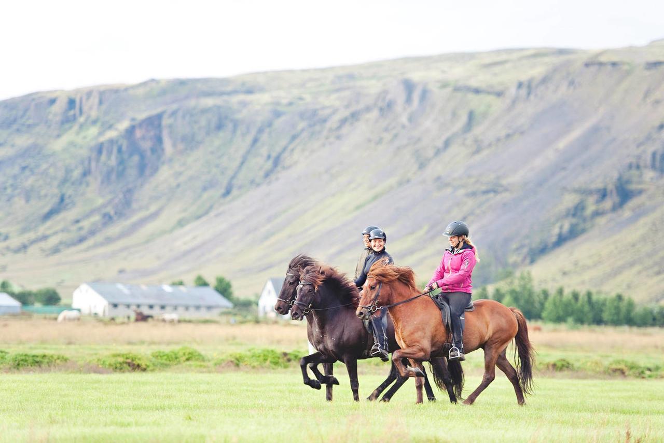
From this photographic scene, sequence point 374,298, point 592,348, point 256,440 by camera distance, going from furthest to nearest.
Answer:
point 592,348
point 374,298
point 256,440

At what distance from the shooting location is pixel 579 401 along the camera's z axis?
22.2m

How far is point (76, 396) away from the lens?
20.0 meters

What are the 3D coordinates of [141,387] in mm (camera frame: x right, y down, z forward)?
(-4851, 4231, 22984)

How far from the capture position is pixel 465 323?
18781mm

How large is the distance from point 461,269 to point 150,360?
18.4 metres

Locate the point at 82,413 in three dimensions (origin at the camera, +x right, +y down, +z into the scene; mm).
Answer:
(-4432, 3418, 16062)

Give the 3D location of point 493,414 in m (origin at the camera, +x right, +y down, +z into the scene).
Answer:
(3.04, 3.63, 16.98)

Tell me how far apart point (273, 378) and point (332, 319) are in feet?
34.8

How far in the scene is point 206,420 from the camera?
14742 millimetres

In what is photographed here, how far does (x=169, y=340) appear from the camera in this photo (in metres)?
55.1

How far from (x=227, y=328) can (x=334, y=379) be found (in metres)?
53.3

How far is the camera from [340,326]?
1903 centimetres

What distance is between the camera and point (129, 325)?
71.9m

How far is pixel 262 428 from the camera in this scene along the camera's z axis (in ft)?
44.1

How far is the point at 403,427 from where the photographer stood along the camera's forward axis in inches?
524

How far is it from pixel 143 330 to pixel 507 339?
154ft

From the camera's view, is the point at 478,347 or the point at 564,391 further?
the point at 564,391

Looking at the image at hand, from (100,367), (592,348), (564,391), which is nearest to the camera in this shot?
(564,391)

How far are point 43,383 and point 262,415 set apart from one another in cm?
1008

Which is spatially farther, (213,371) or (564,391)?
(213,371)

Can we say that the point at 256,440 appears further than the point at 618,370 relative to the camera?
No

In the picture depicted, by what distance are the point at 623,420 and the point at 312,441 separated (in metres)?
7.45
